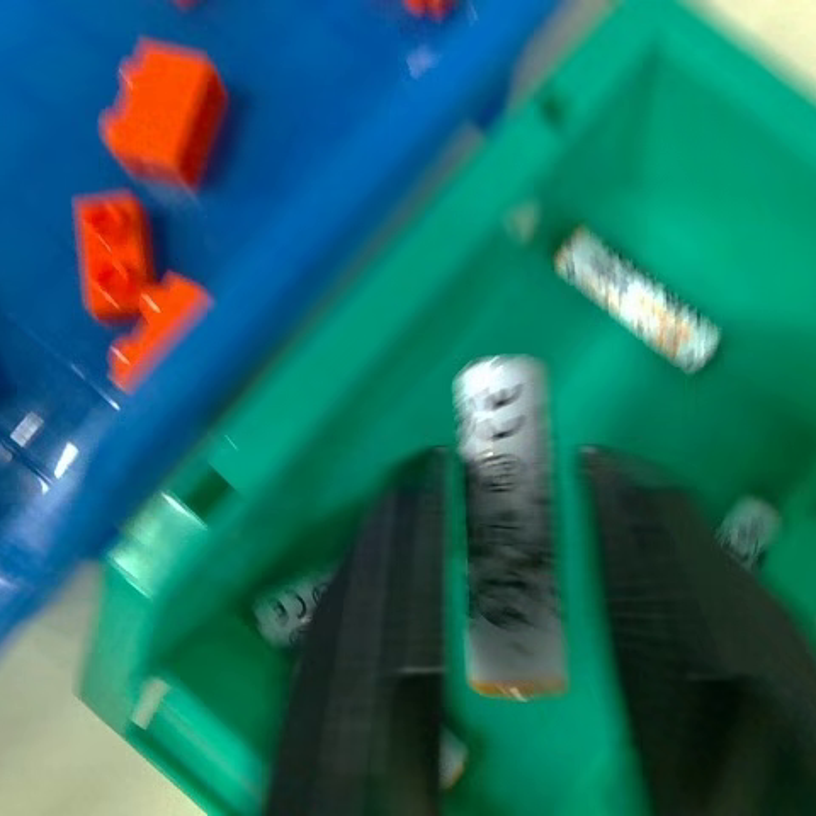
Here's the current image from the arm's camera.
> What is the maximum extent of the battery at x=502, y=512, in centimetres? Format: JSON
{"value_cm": 5.0}
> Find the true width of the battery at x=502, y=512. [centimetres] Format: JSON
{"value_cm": 1.3}
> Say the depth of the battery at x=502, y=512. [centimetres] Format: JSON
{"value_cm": 9.9}
